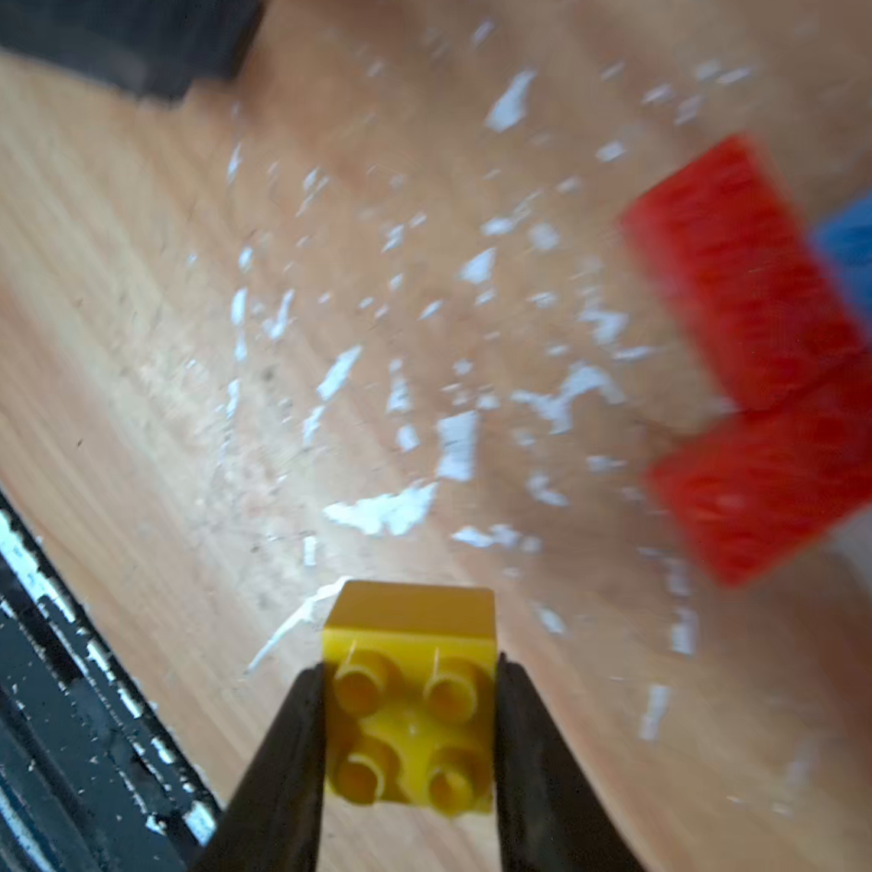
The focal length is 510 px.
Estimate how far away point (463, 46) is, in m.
0.188
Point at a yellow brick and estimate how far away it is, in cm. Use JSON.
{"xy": [408, 644], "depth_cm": 8.6}
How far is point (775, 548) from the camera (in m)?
0.138
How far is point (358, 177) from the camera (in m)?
0.191
